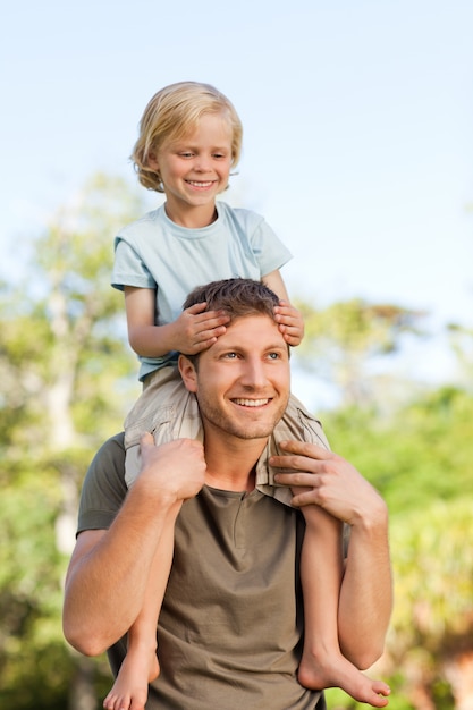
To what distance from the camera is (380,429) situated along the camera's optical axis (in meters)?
18.2

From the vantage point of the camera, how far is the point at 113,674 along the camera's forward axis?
3.04 metres

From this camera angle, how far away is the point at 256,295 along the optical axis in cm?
286

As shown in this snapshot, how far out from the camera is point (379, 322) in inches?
1100

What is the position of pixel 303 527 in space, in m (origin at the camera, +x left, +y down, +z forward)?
(-0.19, 0.48, 3.03)

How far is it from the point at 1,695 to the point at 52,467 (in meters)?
4.78

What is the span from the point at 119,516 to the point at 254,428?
422 mm

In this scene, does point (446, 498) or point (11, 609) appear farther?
point (11, 609)

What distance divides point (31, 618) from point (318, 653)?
1702 cm

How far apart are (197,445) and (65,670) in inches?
710

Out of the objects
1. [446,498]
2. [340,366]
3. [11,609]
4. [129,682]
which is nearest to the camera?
[129,682]

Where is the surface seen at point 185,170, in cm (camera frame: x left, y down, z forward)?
(14, -52, 306)

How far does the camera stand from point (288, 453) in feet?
9.88

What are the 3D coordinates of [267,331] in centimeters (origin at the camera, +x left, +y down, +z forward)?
(-8, -6, 284)

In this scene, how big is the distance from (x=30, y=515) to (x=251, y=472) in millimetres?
15329

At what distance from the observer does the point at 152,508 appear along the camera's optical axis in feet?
8.61

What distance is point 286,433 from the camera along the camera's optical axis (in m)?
3.05

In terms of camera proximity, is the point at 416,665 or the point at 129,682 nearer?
the point at 129,682

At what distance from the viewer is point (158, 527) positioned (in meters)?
2.63

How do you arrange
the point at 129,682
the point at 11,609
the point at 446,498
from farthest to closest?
1. the point at 11,609
2. the point at 446,498
3. the point at 129,682

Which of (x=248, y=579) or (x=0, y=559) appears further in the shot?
(x=0, y=559)

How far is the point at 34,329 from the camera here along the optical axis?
18.9m

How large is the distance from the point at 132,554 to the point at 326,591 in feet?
1.95
